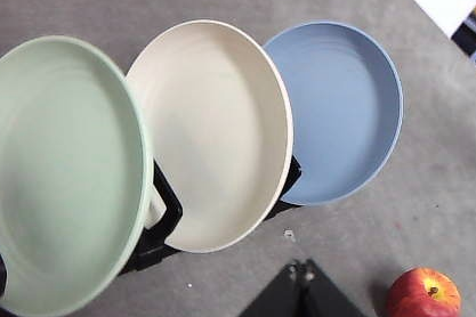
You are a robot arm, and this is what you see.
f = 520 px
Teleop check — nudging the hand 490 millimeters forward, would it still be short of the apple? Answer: No
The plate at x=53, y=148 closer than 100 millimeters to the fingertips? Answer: No
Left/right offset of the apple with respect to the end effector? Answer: Right 120 millimeters
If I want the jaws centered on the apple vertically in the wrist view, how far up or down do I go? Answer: Down 228 millimeters
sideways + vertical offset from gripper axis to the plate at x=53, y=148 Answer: Left 192 millimeters and down 52 millimeters
